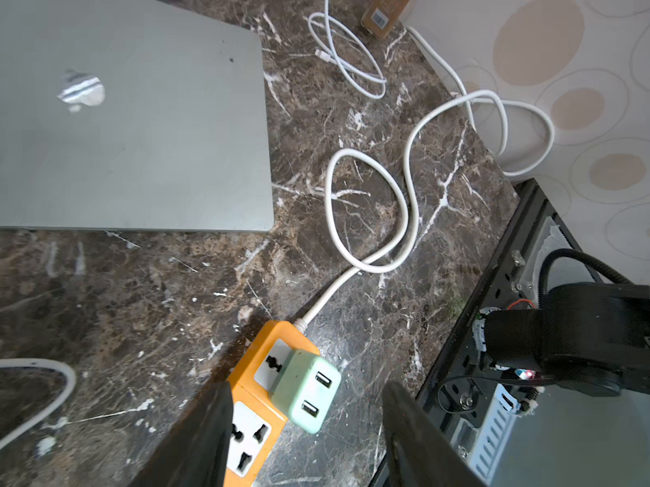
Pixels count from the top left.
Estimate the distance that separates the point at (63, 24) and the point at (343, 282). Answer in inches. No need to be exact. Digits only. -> 13
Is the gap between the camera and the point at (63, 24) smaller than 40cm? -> yes
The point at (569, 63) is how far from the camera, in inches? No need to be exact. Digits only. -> 17
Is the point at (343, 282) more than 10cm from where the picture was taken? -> yes
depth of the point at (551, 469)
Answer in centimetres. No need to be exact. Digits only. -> 37
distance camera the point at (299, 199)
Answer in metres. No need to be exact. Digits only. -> 0.29
